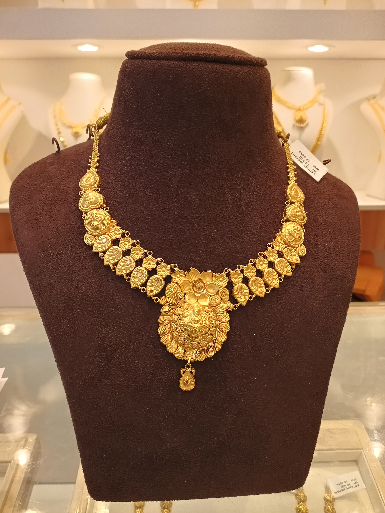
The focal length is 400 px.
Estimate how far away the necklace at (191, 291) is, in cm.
29.0
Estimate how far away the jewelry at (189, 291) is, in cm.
29.0
